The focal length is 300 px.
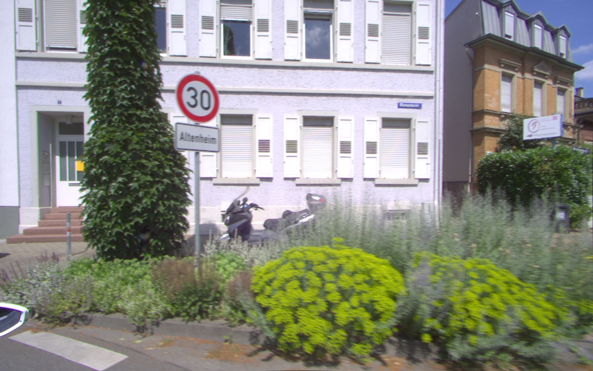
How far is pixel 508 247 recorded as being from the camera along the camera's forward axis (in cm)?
436

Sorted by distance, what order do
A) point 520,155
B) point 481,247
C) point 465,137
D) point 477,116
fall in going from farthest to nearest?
point 465,137 > point 477,116 > point 520,155 > point 481,247

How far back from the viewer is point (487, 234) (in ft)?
13.2

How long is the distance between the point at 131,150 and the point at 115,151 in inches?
9.3

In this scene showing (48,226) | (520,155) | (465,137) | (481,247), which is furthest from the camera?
(465,137)

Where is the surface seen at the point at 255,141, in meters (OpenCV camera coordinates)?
(-1.28, -1.47, 9.41)

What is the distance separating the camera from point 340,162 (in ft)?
31.6

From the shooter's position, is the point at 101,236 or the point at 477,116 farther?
the point at 477,116

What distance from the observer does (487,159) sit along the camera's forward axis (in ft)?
42.8

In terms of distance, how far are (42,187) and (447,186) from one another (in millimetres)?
17947

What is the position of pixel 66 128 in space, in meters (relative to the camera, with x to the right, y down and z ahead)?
(-7.27, -1.90, 9.59)

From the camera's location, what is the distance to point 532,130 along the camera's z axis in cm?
1147

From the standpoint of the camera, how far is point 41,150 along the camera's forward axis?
883 cm

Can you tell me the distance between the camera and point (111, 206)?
4.04 metres

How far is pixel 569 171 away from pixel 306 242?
32.3ft

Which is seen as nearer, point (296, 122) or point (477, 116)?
point (296, 122)

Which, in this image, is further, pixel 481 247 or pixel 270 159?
pixel 270 159

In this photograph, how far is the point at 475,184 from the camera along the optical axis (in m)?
14.4

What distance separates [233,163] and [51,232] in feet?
17.7

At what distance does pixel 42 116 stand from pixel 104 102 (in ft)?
22.7

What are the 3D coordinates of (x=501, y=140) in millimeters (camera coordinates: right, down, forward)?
(9680, -2315, 14323)

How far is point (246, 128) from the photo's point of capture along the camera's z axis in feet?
31.3

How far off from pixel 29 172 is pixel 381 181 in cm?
1057
